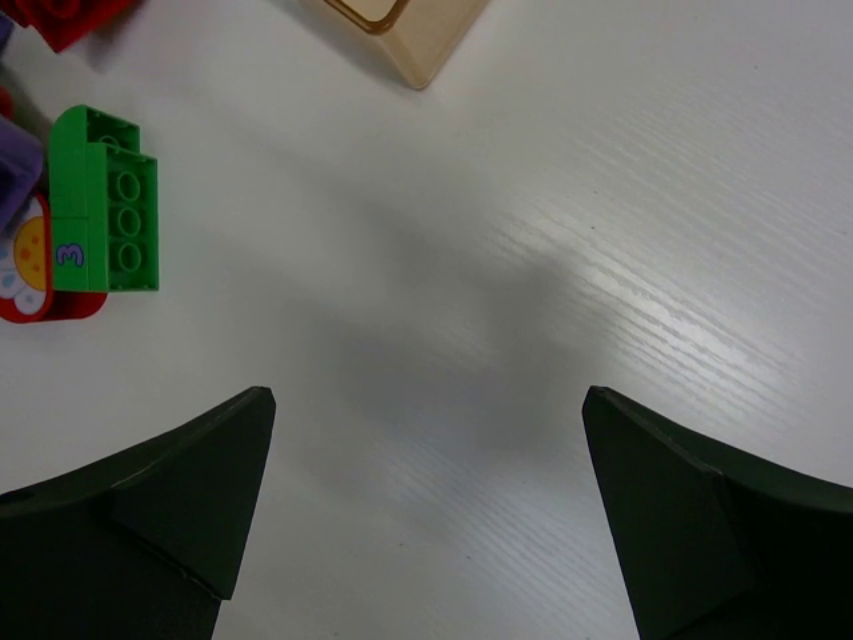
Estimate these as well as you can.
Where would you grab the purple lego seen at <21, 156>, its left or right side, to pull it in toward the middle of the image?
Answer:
Right.
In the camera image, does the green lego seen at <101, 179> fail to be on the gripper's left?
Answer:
No.
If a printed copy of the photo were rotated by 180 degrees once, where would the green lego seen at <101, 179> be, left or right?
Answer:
Right.
